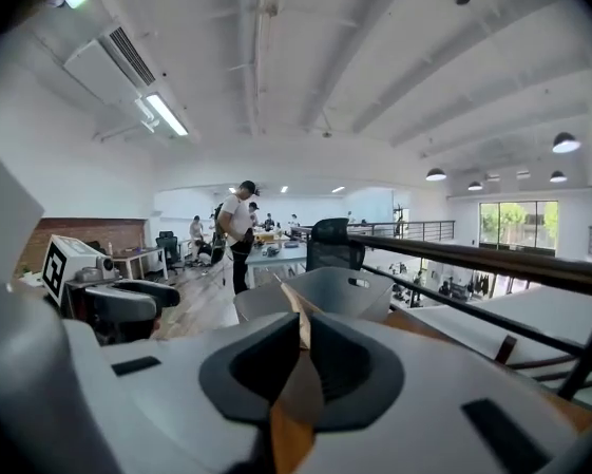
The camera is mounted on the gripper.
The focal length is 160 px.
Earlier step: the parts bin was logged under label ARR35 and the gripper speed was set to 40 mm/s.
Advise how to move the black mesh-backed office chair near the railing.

Roll it gently, keeping clear of the railing

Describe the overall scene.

This is a bright, open upper-level workspace with white walls and a white beamed ceiling. Several people are standing around tables in the background, and a dark railing on the right overlooks a lower floor. Part of the gripper fills the foreground.

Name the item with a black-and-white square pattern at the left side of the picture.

A fiducial marker panel

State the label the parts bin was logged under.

The parts bin was logged under label ARR35.

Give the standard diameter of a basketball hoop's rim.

18 inches (about 46 cm)

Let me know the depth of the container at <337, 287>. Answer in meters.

0.53 m from the camera.

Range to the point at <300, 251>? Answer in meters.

Around 2.06 m.

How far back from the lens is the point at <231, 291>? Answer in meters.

Looks like 2.65 m.

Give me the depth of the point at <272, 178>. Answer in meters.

Somewhere near 3.76 m.

